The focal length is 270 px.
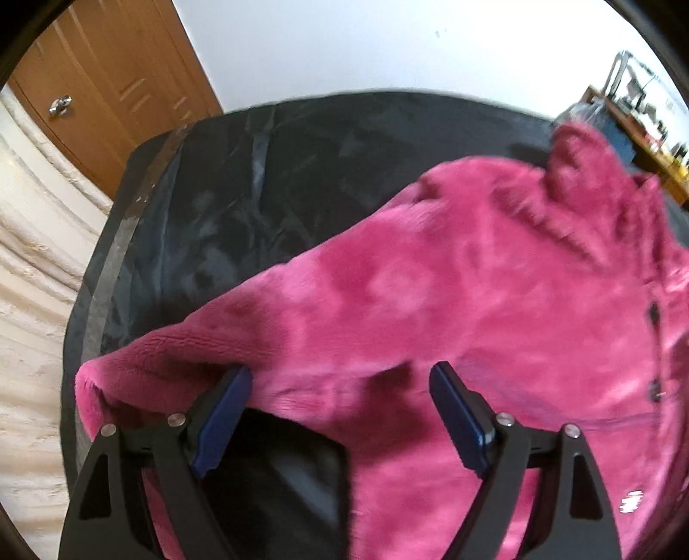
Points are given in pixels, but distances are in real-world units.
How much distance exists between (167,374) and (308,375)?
2.91 inches

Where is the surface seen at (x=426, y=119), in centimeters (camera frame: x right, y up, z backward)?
(7.9, 16.9, -20.9)

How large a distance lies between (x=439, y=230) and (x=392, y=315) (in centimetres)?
5.6

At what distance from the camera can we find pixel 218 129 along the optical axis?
0.245m

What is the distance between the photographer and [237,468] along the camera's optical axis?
4.76 inches

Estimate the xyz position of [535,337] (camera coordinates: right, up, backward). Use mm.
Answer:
(115, -28, -128)

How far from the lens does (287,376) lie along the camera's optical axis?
0.389 feet

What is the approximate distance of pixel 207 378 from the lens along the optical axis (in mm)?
115

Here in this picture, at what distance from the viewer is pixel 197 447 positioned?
0.193ft

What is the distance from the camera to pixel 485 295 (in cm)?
13.7

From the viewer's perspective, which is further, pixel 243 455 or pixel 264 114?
pixel 264 114

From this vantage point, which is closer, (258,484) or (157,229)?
(258,484)

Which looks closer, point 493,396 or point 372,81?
point 493,396

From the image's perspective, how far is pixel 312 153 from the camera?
0.206m

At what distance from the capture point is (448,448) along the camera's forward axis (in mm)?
109

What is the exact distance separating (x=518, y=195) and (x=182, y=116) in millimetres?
1404

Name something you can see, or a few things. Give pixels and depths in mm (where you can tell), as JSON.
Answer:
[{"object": "wooden door", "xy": [107, 77]}, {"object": "black cover", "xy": [258, 194], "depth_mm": 197}, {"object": "fluffy magenta jacket", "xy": [452, 280], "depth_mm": 134}]

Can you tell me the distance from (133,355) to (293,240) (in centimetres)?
12.5
